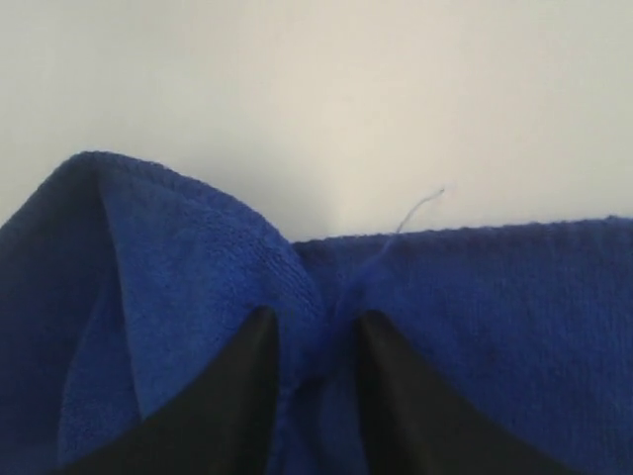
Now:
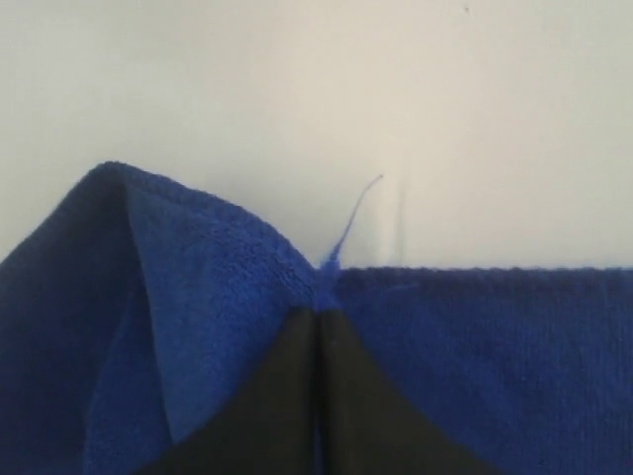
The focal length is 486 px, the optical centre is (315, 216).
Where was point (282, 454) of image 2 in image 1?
on the gripper
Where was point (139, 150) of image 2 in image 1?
[101, 141]
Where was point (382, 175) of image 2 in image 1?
[326, 150]
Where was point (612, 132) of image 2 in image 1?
[539, 91]
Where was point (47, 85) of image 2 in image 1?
[14, 82]
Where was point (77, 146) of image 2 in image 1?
[44, 141]
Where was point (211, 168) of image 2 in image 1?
[168, 154]
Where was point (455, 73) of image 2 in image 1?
[391, 43]
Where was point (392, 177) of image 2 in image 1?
[335, 151]
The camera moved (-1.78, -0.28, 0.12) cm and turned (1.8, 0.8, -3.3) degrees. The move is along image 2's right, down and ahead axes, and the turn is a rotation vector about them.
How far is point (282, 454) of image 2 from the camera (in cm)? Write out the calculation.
In image 1: it moves with the camera, so can't triangulate
Depth by eye ≈ 6.2 cm
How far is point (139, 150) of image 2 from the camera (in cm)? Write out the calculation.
In image 1: (101, 141)
Lens distortion: small
With the camera's turn undone = (101, 141) rotated by (-1.8, -0.8, 3.3) degrees = (98, 144)
Disparity in x = 98 - 139 = -41 px
Pixels from centre = 98 - 315 = -217 px
Depth = (focal length × move right - pixels from centre × move ahead) / disparity = (486 × (-1.78) - (-217) × 0.12) / (-41) = (-865.08 - (-26.04)) / (-41) = -839.04 / (-41) = 20.5 cm
